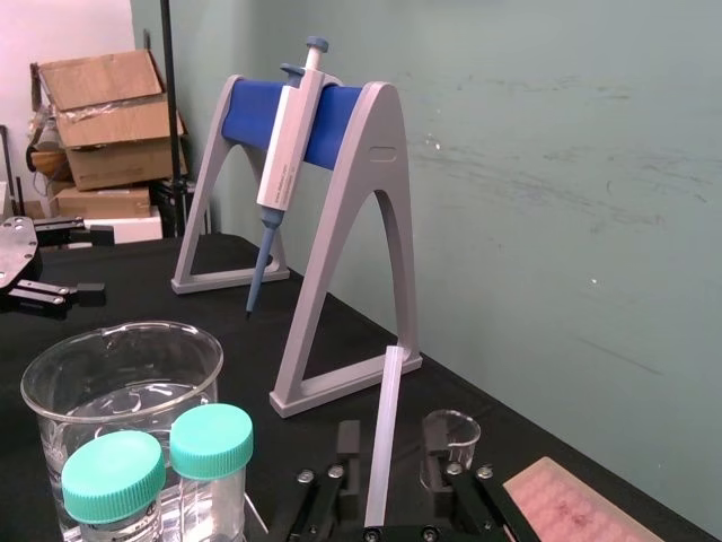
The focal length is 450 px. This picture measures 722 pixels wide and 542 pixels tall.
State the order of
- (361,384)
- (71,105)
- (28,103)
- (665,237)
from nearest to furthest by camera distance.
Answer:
(361,384) < (665,237) < (71,105) < (28,103)

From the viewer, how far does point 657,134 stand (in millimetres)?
517

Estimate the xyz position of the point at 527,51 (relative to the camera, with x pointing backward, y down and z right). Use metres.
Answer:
(-0.621, -0.320, 0.228)

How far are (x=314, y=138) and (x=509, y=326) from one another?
0.487m

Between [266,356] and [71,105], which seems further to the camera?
[71,105]

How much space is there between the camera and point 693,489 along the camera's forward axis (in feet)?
1.803

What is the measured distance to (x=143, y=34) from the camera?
2136 millimetres

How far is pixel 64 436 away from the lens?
19.7 cm

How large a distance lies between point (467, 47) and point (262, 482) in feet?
2.225

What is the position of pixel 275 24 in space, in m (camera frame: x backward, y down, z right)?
(-1.142, -0.658, -0.232)

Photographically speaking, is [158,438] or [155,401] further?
[155,401]

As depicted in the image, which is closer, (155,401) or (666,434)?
(155,401)

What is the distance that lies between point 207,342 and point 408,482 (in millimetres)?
182

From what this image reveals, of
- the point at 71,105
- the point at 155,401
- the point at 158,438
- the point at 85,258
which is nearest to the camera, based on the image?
the point at 158,438

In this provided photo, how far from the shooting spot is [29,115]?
7.056 ft

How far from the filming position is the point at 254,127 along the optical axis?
1.588 ft

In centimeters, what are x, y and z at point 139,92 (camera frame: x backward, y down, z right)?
(-162.0, -68.5, -83.2)

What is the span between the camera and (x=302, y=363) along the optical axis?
376 millimetres

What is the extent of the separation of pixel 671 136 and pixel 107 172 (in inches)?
69.96

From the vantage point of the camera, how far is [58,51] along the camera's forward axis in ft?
6.963

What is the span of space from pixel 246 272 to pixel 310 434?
333mm

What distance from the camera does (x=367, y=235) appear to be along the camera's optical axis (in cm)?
98.7

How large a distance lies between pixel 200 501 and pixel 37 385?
0.106m
